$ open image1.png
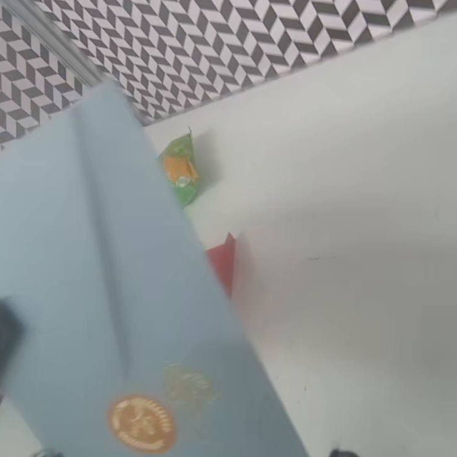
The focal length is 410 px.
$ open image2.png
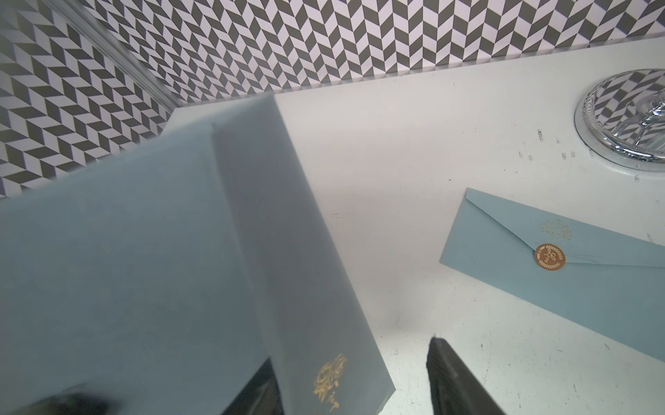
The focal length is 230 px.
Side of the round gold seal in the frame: right.
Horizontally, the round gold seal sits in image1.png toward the left.
